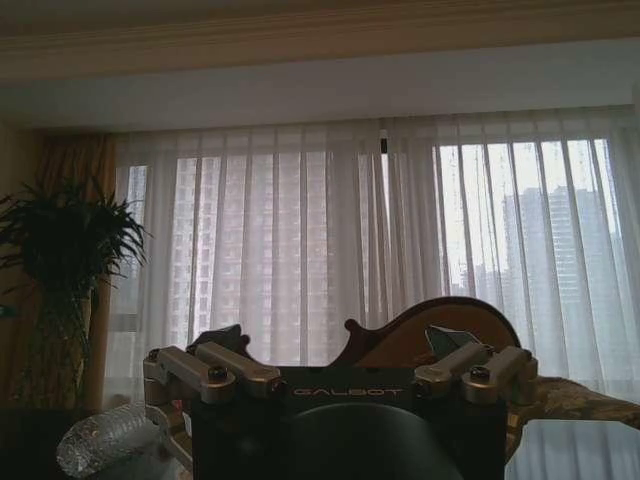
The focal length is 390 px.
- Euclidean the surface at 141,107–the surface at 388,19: 1.5 metres
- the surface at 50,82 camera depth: 2.1 metres
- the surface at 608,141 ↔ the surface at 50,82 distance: 3.4 metres
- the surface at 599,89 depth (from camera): 2.2 metres
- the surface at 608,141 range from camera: 2.6 metres
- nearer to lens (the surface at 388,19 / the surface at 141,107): The surface at 388,19
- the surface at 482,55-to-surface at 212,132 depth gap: 1.0 metres
